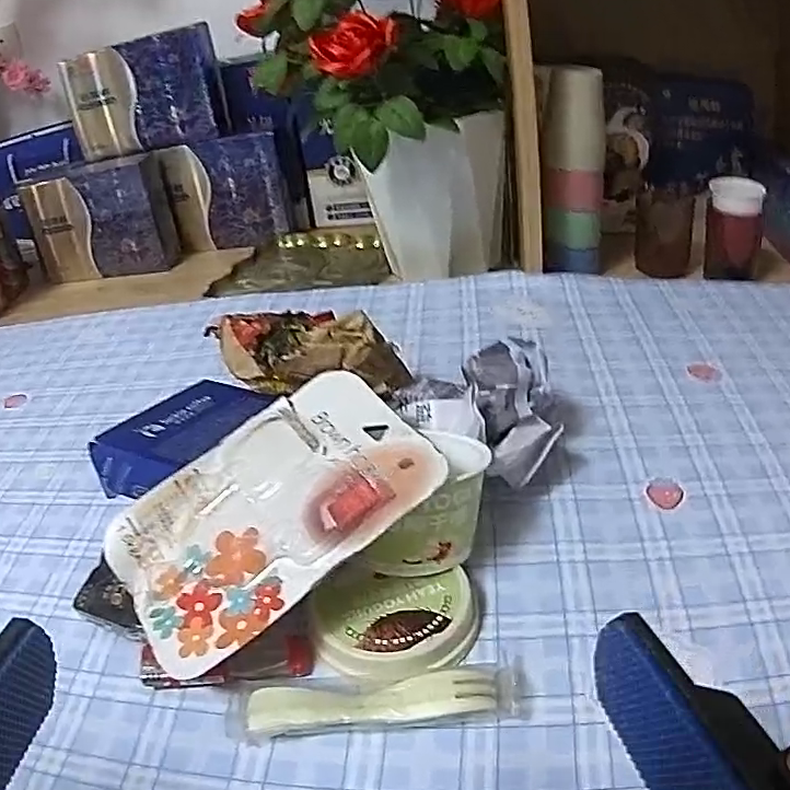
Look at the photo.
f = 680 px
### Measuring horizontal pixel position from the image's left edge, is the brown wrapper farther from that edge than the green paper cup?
no

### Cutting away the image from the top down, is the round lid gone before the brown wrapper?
no

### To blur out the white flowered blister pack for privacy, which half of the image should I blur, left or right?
left

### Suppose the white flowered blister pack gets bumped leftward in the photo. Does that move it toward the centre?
no

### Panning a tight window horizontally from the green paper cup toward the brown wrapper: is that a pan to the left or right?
left

